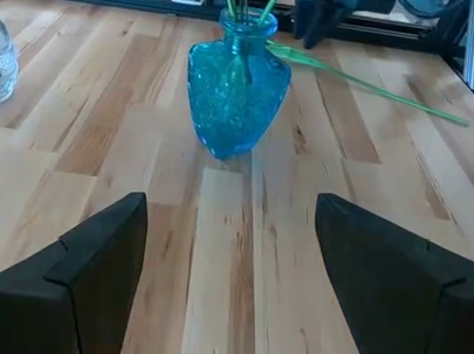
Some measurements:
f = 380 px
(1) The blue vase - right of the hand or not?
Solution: Yes
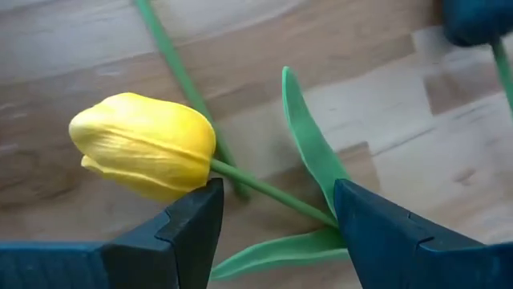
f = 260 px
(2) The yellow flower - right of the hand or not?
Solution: No
